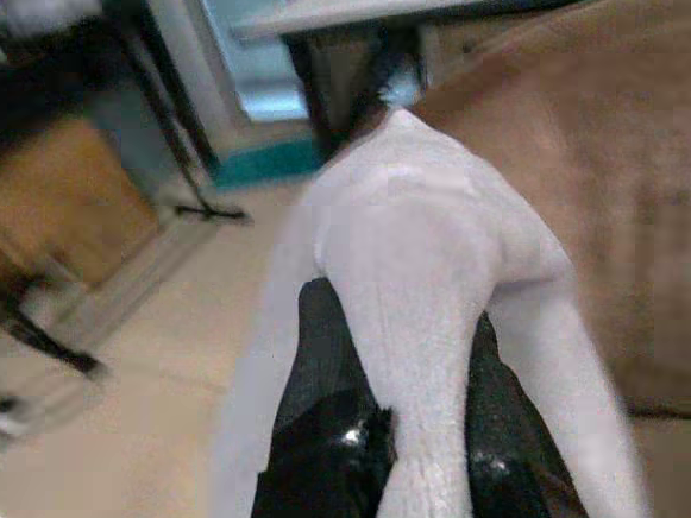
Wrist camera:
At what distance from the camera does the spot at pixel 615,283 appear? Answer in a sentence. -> The range from the camera to the spot at pixel 615,283 is 38.0 centimeters.
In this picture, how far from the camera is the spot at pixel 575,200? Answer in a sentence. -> Relative to the camera, the spot at pixel 575,200 sits at a depth of 36.9 centimeters.
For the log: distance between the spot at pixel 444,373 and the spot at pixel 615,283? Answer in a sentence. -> Measured in 3D, the distance from the spot at pixel 444,373 to the spot at pixel 615,283 is 38.0 centimeters.
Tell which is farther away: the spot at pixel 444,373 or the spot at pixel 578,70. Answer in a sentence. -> Out of the spot at pixel 444,373 and the spot at pixel 578,70, the one further from the camera is the spot at pixel 578,70.
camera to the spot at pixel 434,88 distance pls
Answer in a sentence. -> The spot at pixel 434,88 is at a depth of 42.2 centimeters.
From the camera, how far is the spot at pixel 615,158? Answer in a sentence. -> The picture puts the spot at pixel 615,158 at a depth of 36.0 centimeters.
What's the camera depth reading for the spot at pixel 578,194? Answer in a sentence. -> The distance between the lens and the spot at pixel 578,194 is 36.8 centimeters.
